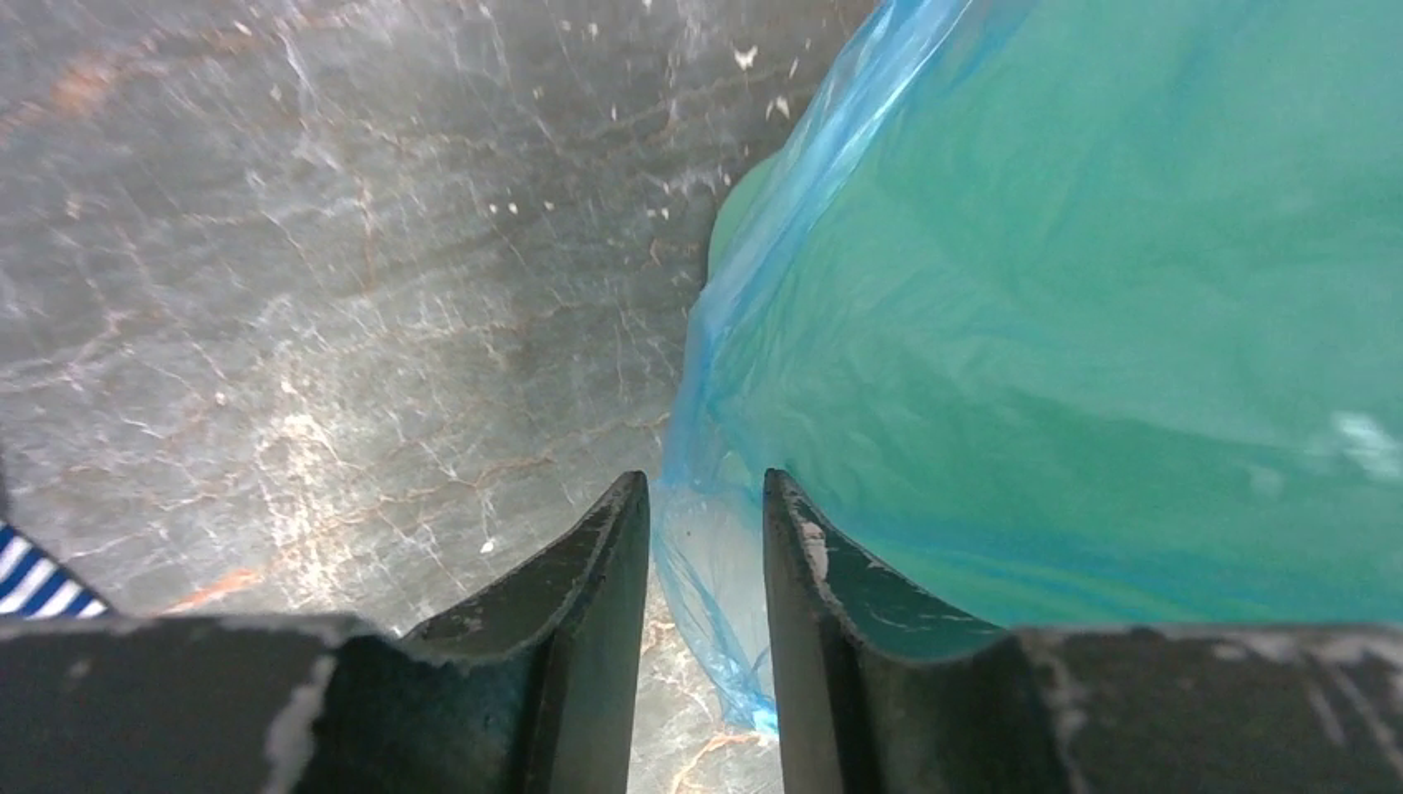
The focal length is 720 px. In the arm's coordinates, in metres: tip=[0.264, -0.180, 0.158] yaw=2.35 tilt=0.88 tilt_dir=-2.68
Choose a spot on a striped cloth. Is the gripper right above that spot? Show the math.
Striped cloth: pixel (42, 591)
Going straight down, the gripper lands at: (577, 425)
Offset right in the picture ≈ -0.174 m
Offset up in the picture ≈ -0.045 m
Picture right, in the arm's axes = (cos(yaw), sin(yaw)) = (cos(2.35), sin(2.35)) = (-0.703, 0.711)
Picture up, in the arm's axes = (-sin(yaw), cos(yaw)) = (-0.711, -0.703)
Move = offset right * picture right + offset up * picture up = -0.174 * (-0.703, 0.711) + (-0.045) * (-0.711, -0.703) = (0.154, -0.092) m
Goal = tip + move = (0.264, -0.180) + (0.154, -0.092) = (0.418, -0.272) m
Length of the move = sqrt(0.154^2 + (-0.092)^2) = 0.179 m
Lined up (within 0.02 m)? 0.179 >= 0.02, so no
